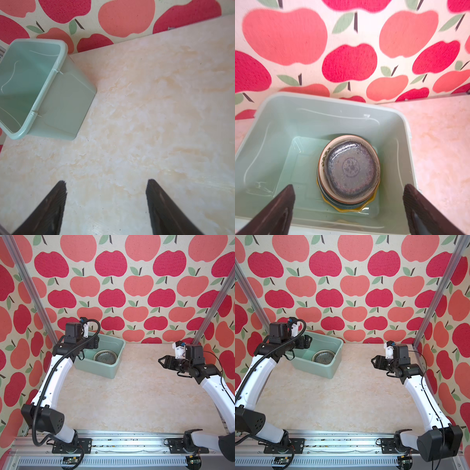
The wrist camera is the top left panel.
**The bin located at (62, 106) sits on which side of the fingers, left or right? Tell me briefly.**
Aligning the TCP with the bin located at (62, 106) requires a shift to the left.

